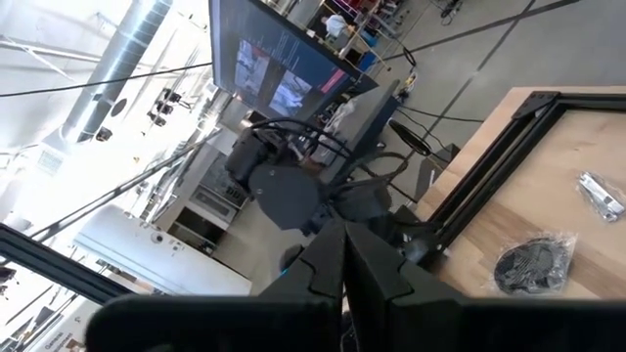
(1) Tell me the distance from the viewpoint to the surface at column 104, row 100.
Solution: roughly 3.25 m
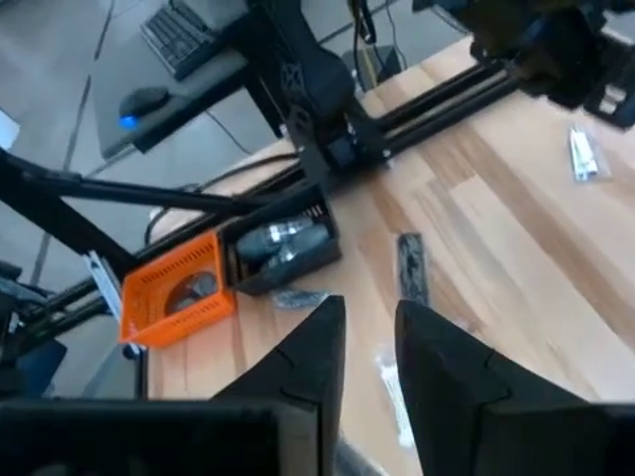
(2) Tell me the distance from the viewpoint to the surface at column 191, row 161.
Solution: roughly 2.50 m
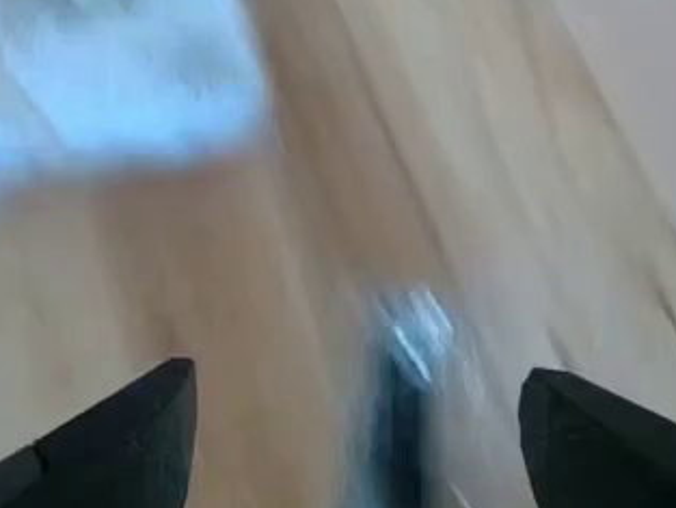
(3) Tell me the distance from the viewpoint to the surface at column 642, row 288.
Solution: roughly 0.17 m
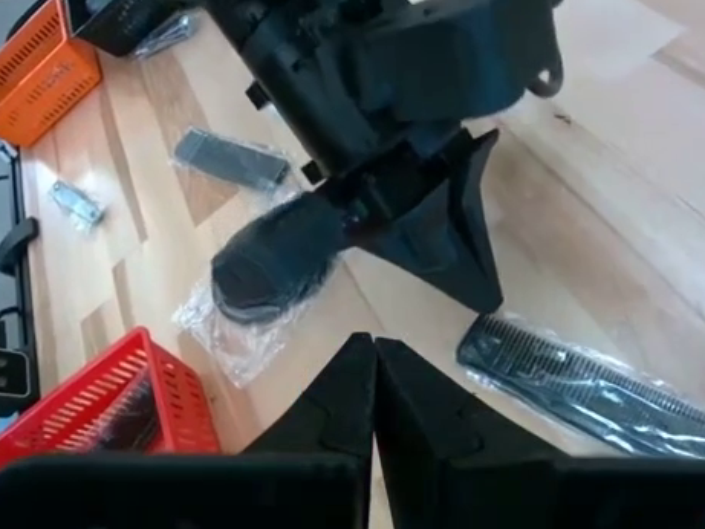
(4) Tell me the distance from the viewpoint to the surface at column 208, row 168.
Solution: roughly 0.40 m
